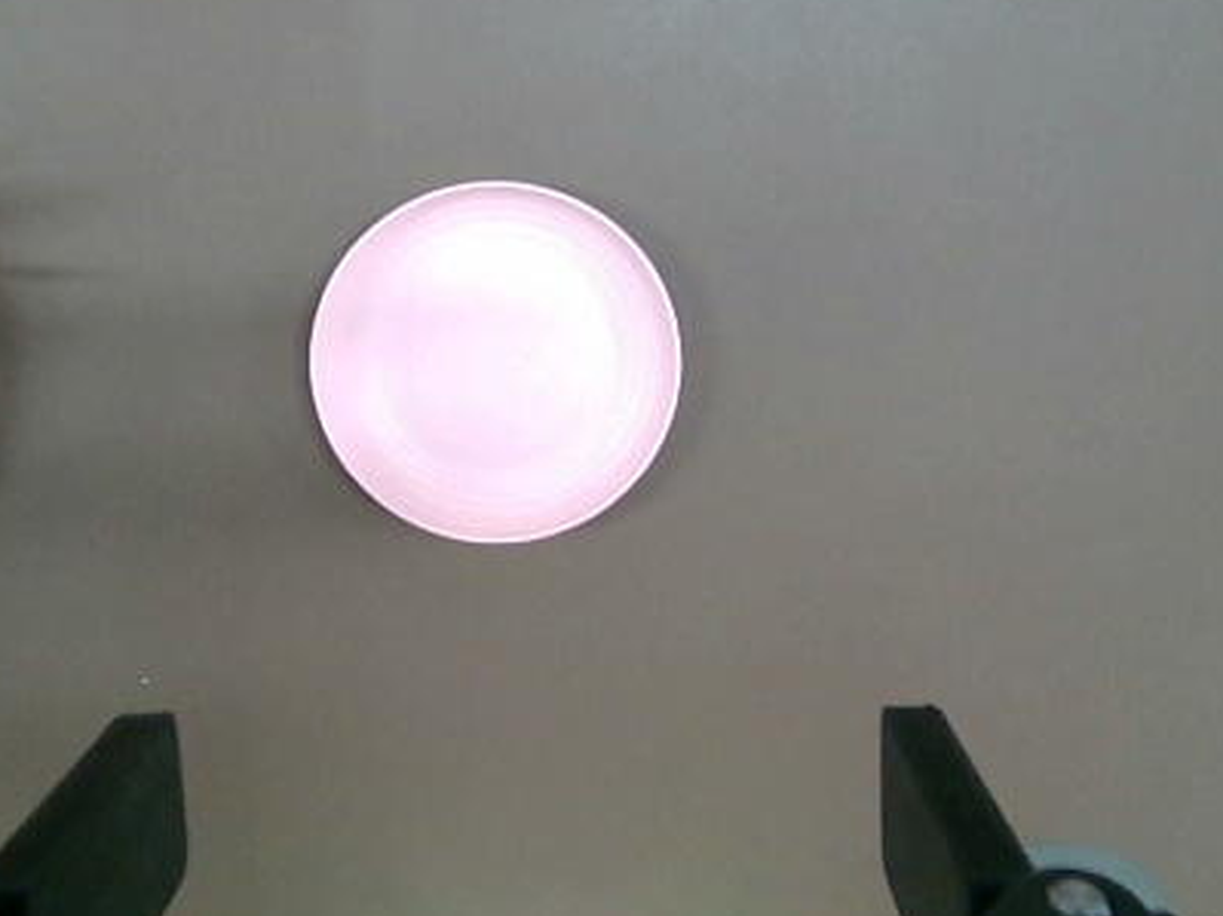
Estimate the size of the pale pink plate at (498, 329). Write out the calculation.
True span ≈ 19.7 cm
Opposite edges: (367, 233), (624, 491)
Span in the image = √((624 − 367)² + (491 − 233)²) = 364 px
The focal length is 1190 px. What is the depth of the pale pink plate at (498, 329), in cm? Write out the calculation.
Depth = focal length × true span ÷ span in the image = 1190 × 19.7 ÷ 364 = 64.4 cm
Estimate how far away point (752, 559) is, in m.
0.682
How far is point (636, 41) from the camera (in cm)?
63.5
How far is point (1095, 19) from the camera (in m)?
0.646
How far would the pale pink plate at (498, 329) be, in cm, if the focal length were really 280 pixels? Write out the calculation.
Depth = focal length × true span ÷ span in the image = 280 × 19.7 ÷ 364 = 15.2 cm
